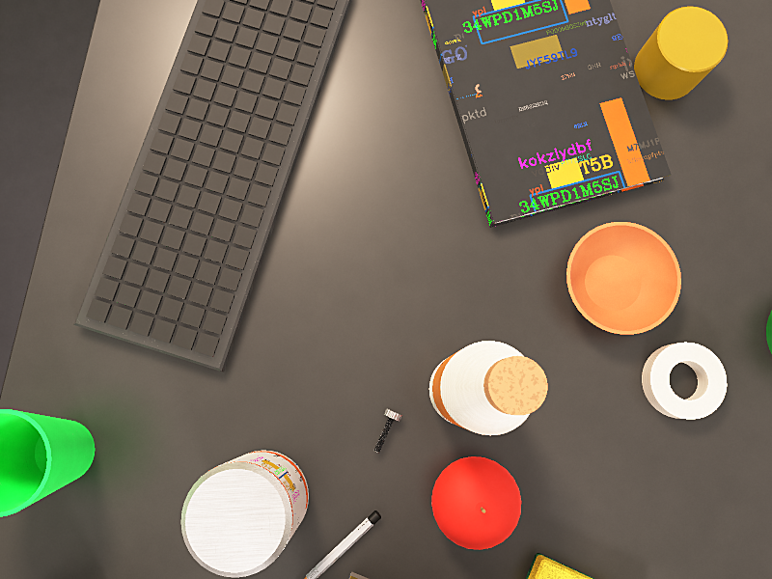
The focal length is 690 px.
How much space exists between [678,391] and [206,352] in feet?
1.293

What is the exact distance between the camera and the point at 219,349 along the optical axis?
1.856ft

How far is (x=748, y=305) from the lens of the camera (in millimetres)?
587

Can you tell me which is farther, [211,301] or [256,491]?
[211,301]

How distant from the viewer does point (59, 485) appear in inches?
20.01

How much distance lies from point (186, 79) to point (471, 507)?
1.401ft

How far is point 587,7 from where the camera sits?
2.005ft

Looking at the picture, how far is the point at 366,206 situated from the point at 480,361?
0.234 meters

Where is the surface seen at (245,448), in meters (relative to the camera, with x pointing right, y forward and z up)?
(-0.116, 0.567, -0.131)

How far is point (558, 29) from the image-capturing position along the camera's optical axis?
1.994ft

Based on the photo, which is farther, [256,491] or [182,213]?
[182,213]

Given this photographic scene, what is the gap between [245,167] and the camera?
0.587 m

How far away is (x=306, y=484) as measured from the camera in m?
0.553

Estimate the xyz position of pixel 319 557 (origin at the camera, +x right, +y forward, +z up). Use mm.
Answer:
(-53, 554, -216)

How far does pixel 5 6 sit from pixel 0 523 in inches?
51.52

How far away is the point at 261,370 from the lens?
1.894 ft
